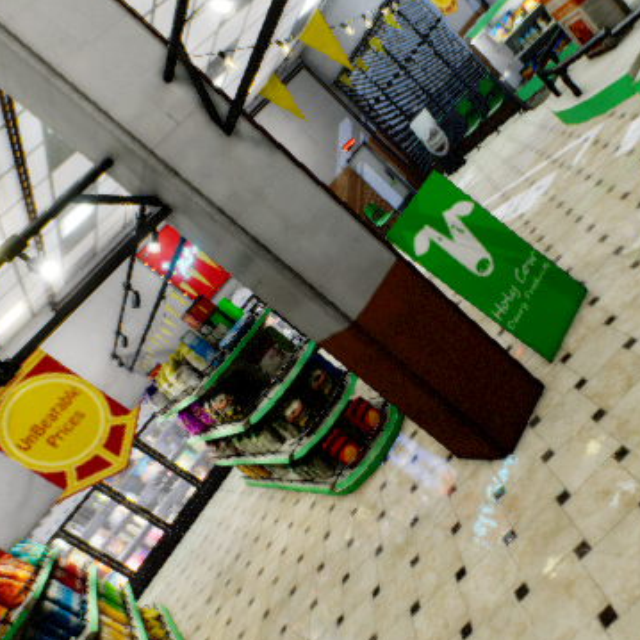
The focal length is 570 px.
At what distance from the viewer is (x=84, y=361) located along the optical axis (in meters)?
12.9

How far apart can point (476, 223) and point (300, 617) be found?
3853 millimetres

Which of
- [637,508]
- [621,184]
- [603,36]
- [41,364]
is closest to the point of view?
[603,36]

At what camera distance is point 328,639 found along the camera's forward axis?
14.5 feet

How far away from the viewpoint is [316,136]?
1616 cm

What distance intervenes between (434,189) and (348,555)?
132 inches

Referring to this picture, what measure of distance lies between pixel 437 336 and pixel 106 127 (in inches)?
95.5

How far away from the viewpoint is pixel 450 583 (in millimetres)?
3604

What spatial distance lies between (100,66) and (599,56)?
3.02 metres

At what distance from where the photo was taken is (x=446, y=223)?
4663 mm

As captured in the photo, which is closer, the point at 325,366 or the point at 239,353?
the point at 239,353

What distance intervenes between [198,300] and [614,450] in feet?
14.1

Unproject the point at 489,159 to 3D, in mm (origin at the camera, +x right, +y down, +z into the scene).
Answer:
(3803, -3519, 12495)

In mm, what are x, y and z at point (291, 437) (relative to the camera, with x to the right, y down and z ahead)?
(-286, 1355, 6524)

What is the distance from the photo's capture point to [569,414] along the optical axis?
3.76 metres

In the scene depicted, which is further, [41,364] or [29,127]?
[29,127]

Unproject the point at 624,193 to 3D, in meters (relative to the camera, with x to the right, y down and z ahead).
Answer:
(3.10, -1.28, 5.49)

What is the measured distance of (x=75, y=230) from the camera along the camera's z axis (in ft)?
35.9

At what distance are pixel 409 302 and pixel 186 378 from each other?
134 inches

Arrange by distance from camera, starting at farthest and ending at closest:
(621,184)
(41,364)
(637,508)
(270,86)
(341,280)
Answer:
(621,184)
(341,280)
(41,364)
(270,86)
(637,508)

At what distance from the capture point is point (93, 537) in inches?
455

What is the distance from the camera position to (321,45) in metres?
2.82

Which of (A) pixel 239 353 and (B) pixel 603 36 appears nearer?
(B) pixel 603 36
